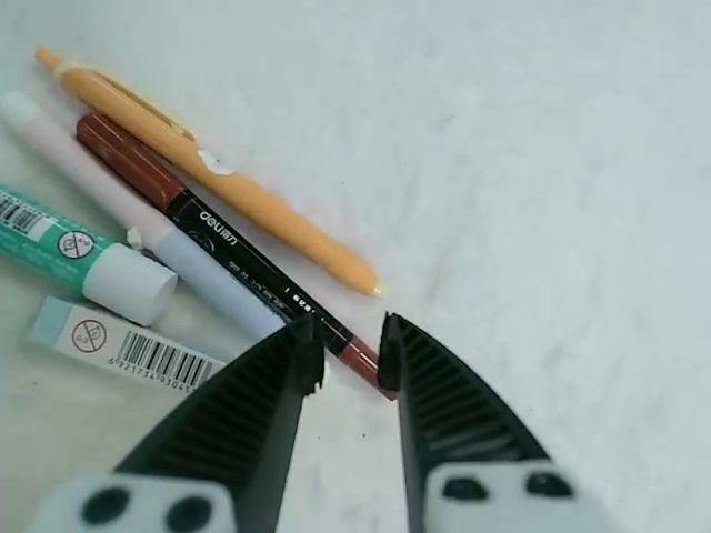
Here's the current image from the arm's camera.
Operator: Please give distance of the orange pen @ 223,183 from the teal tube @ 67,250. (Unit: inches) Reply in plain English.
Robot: In the real scene, the orange pen @ 223,183 and the teal tube @ 67,250 are separated by 2.2 inches, point to point.
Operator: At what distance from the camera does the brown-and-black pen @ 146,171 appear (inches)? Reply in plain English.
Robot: The brown-and-black pen @ 146,171 appears at a camera distance of 7.1 inches.
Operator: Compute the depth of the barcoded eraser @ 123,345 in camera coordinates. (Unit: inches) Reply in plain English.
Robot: As far as I can tell, the barcoded eraser @ 123,345 is 6.7 inches from the camera.
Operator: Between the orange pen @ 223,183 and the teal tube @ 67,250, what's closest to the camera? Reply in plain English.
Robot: Depth-wise, of the orange pen @ 223,183 and the teal tube @ 67,250, the nearer is the teal tube.
